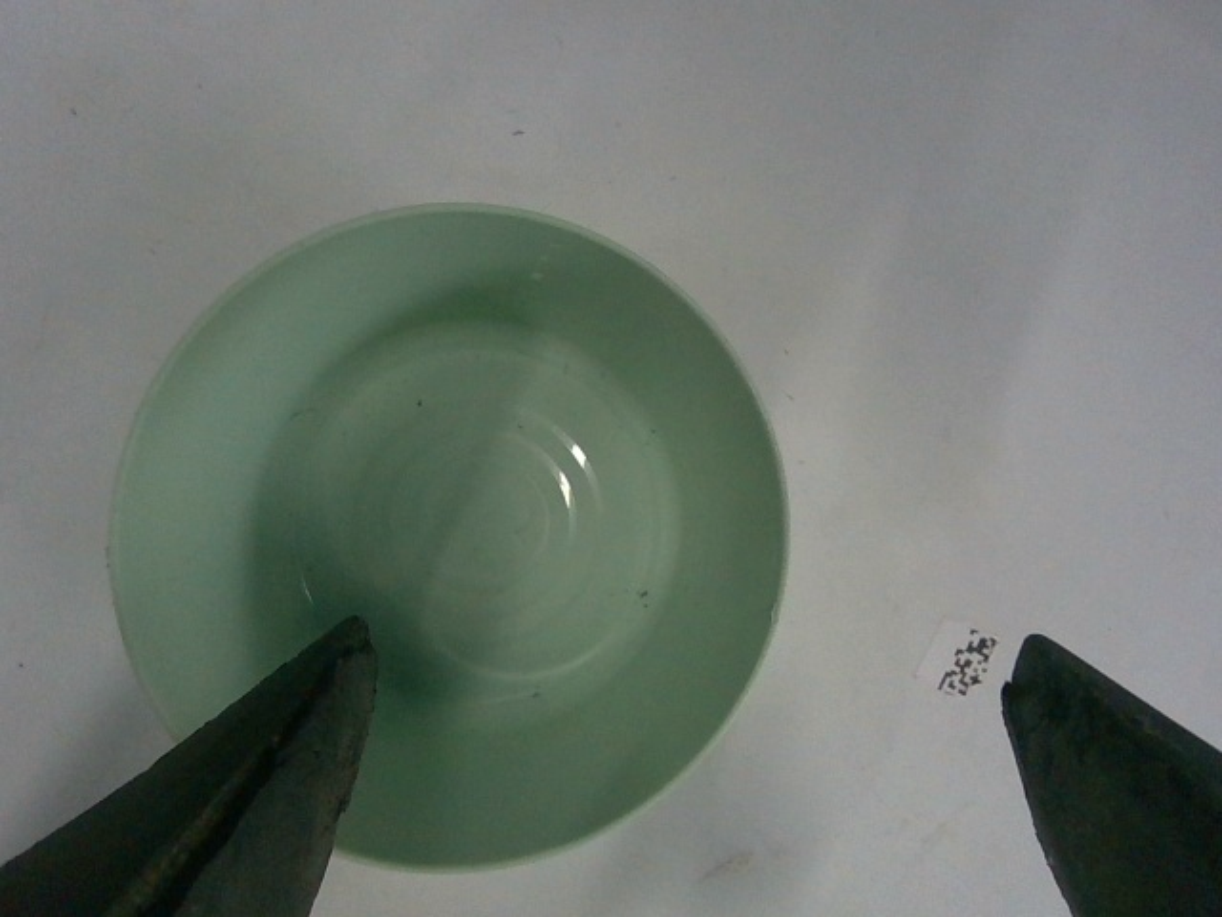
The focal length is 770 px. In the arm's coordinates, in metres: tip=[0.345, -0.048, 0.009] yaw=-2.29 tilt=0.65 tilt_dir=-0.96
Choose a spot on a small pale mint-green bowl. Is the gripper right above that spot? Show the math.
Small pale mint-green bowl: pixel (461, 518)
Where the gripper would land: (603, 603)
Offset right in the picture ~ -0.034 m
Offset up in the picture ~ 0.019 m
Picture right, in the arm's axes = (cos(yaw), sin(yaw)) = (cos(-2.29), sin(-2.29)) = (-0.659, -0.752)
Picture up, in the arm's axes = (-sin(yaw), cos(yaw)) = (0.752, -0.659)
Move = offset right * picture right + offset up * picture up = -0.034 * (-0.659, -0.752) + 0.019 * (0.752, -0.659) = (0.037, 0.013) m
New position = tip + move = (0.345, -0.048) + (0.037, 0.013) = (0.382, -0.035) m
Length of the move = sqrt(0.037**2 + 0.013**2) = 0.039 m
Lined up (within 0.02 m)? 0.039 >= 0.02, so no
